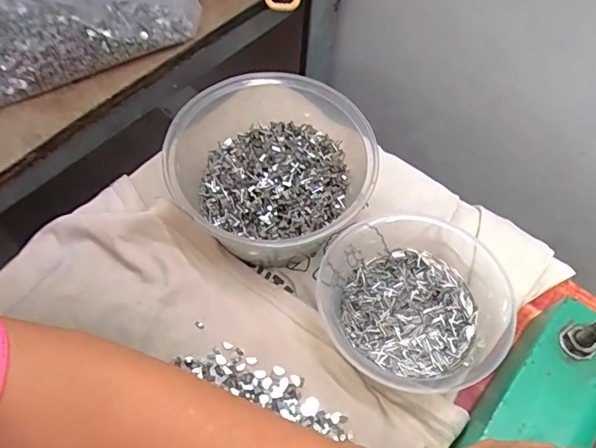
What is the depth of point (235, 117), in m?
0.328
